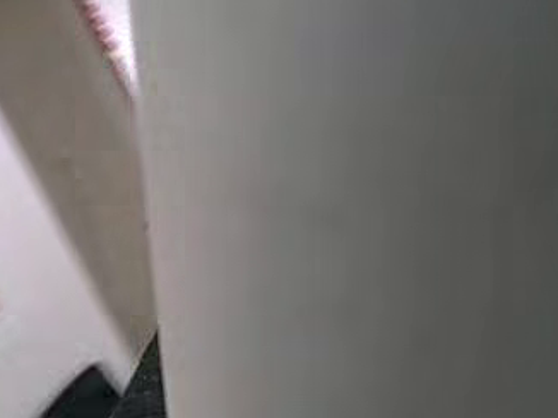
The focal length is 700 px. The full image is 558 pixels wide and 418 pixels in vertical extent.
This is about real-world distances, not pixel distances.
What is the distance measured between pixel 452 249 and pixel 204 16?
0.024 metres

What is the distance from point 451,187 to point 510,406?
0.055 ft

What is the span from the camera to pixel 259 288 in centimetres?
5.1

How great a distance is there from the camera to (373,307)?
48 millimetres

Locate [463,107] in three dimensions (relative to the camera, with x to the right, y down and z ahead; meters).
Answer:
(0.012, -0.006, 0.045)

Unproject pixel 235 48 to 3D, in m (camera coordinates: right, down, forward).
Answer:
(-0.003, -0.011, 0.049)

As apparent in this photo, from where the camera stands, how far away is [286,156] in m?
0.048

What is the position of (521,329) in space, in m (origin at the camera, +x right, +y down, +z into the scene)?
(0.017, 0.008, 0.047)

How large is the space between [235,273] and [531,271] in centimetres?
2.1

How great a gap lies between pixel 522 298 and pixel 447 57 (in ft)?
0.055

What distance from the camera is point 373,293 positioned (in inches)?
1.90

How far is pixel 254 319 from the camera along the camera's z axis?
2.06 inches

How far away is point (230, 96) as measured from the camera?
0.163 ft

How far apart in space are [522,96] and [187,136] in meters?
0.024

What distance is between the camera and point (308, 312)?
0.050 m

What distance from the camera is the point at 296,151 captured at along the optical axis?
4.8cm

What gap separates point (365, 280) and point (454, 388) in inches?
0.41

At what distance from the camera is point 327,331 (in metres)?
0.050
